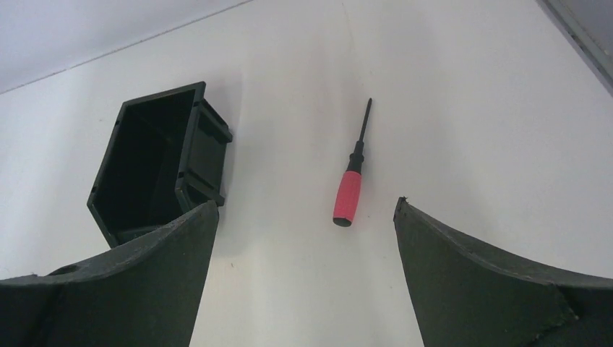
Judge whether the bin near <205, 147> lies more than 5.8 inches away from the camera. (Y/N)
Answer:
Y
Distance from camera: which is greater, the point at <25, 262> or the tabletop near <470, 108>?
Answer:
the point at <25, 262>
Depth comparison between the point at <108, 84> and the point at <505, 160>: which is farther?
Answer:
the point at <108, 84>
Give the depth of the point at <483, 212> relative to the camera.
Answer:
10.6 inches
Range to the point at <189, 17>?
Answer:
21.2 inches
